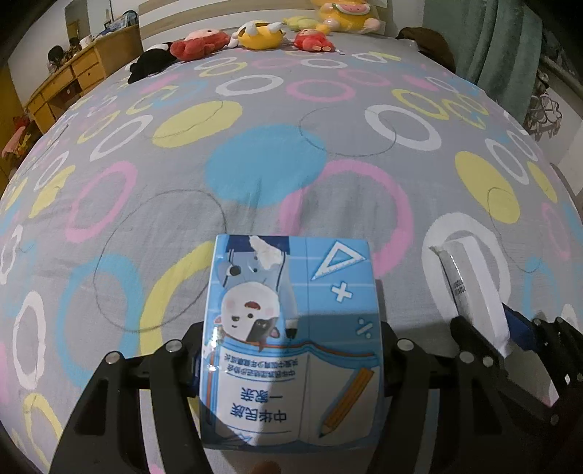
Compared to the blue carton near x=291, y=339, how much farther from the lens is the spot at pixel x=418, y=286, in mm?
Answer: The distance from the camera to the spot at pixel x=418, y=286 exceeds that to the blue carton near x=291, y=339 by 55 mm.
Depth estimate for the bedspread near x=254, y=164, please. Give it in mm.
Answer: The depth of the bedspread near x=254, y=164 is 175 mm.
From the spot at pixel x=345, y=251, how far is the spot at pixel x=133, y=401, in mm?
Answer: The 3D distance between the spot at pixel x=345, y=251 and the spot at pixel x=133, y=401 comes to 103 mm.
